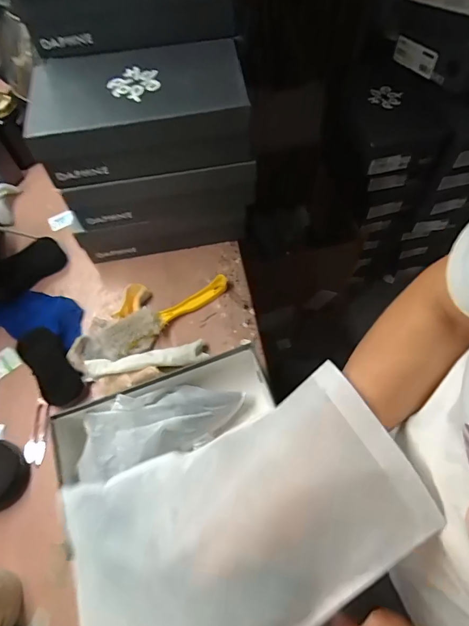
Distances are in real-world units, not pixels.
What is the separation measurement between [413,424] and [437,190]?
36.61 inches

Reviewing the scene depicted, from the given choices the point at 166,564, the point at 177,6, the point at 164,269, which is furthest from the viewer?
the point at 164,269

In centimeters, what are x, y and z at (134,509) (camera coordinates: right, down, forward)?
(-8.9, 17.4, 37.7)

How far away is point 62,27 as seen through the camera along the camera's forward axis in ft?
1.89

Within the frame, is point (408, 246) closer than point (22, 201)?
No

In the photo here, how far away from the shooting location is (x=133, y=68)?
1.906ft

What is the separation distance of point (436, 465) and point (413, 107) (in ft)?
2.98

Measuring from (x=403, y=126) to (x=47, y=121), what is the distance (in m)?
0.82

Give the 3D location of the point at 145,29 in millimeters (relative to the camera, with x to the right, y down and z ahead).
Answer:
(-129, -407, 600)

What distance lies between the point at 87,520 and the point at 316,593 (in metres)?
0.21

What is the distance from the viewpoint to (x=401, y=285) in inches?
60.71

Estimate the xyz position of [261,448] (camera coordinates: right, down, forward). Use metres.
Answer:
(0.022, 0.111, 0.349)

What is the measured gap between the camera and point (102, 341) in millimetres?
673

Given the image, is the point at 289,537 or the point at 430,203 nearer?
the point at 289,537

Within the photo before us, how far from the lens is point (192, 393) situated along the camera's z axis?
58.9 cm

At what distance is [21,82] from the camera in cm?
93.9

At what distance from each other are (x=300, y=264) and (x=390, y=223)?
30.3 centimetres

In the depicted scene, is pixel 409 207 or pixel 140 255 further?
pixel 409 207

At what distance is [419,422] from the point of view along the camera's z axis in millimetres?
366

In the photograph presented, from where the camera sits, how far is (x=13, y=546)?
57.3 cm

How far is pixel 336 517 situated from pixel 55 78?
25.67 inches

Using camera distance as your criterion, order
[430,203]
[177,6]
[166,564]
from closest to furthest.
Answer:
[166,564] → [177,6] → [430,203]

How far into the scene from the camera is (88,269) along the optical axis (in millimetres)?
783
